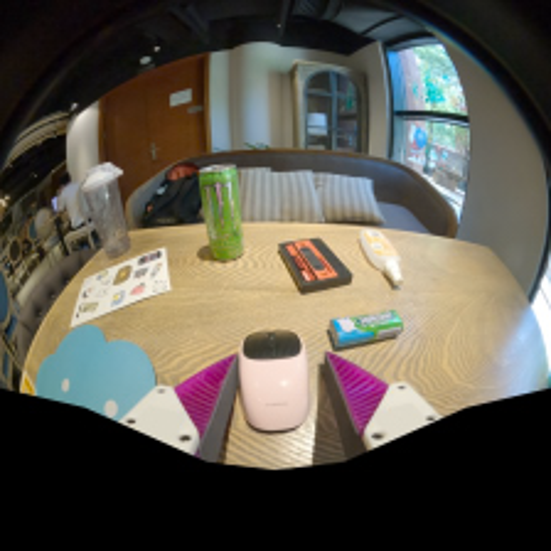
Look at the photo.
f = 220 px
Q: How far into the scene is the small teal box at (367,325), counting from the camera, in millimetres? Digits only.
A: 208
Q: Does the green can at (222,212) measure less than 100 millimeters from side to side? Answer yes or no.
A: yes
